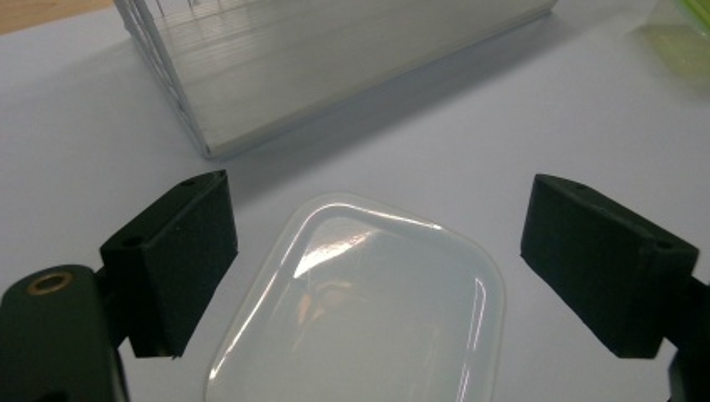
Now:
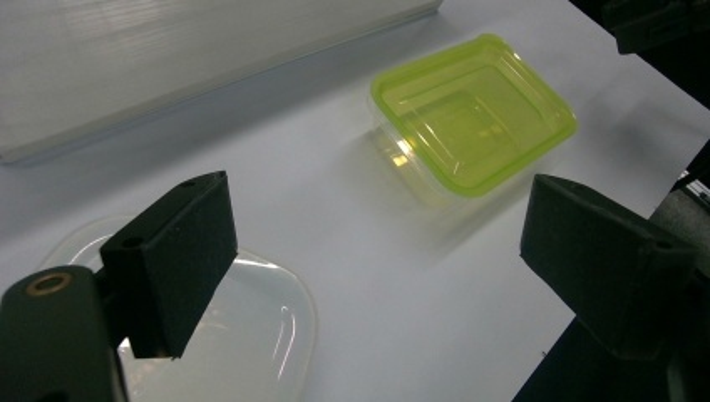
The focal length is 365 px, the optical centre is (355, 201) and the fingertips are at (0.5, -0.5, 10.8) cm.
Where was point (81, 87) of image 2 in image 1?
[257, 96]
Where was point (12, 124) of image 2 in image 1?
[215, 127]
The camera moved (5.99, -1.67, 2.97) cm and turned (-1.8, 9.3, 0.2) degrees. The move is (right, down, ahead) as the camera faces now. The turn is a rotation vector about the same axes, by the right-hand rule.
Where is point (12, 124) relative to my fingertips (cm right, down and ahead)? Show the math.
Same point in image 1: (215, 127)
Lens distortion: small
Corrected for the turn = (215, 127) rotated by (1.8, -9.3, -0.2) degrees = (140, 109)
Shift in x = 140 − 12 = 128 px
Pixels from centre = 140 − 355 = -215 px
Depth = (focal length × move right − pixels from centre × move ahead) / shift = (365 × 5.99 − (-215) × 2.97) / 128 = (2186.35 − (-638.55)) / 128 = 2824.9 / 128 = 22.1 cm
Right of the camera ≈ -21.0 cm
Down from the camera ≈ -4.7 cm
From the fingertips = (right, down, depth) − fingertips = (-21.0, -4.7, 22.1) − (0.5, -0.5, 10.8) = (-21.5, -4.2, 11.3) cm
Would closing now pinch that exact spot? no
